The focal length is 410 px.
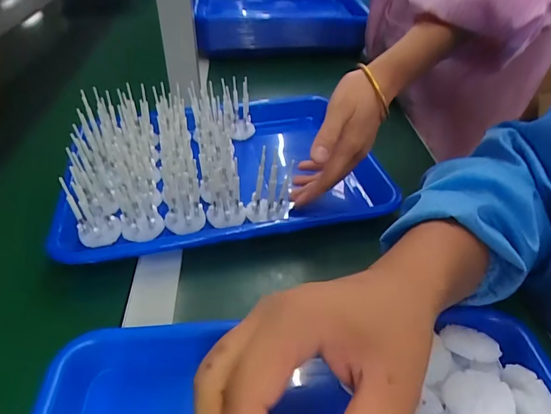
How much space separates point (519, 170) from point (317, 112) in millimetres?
297

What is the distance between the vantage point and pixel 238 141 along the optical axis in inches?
20.39

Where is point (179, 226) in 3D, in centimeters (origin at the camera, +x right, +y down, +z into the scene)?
(-9.1, 1.9, 38.7)

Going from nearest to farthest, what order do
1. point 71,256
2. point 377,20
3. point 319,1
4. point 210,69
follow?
point 71,256
point 377,20
point 210,69
point 319,1

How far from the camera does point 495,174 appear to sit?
31.8 cm

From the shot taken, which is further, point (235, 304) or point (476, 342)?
point (235, 304)

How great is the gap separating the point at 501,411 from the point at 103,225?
1.109 ft

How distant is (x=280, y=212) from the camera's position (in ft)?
1.331

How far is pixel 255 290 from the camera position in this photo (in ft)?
1.148

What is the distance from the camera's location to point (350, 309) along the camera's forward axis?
0.667 feet

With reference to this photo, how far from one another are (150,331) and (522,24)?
1.230 feet

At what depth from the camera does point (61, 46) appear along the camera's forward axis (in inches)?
55.93

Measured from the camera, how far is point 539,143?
32.1cm

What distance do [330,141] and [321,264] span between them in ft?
0.378

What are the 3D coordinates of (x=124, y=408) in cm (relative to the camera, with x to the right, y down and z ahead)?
(-10.2, 13.7, 27.6)

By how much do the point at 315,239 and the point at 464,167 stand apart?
0.487 feet

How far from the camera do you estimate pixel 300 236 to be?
398mm

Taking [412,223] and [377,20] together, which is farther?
[377,20]

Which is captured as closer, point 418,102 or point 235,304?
point 235,304

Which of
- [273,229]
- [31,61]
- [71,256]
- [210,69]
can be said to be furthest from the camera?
[31,61]

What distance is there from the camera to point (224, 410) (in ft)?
0.568

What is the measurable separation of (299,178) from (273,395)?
0.899 feet

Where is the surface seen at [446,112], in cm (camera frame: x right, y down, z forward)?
(23.7, -13.2, 56.5)
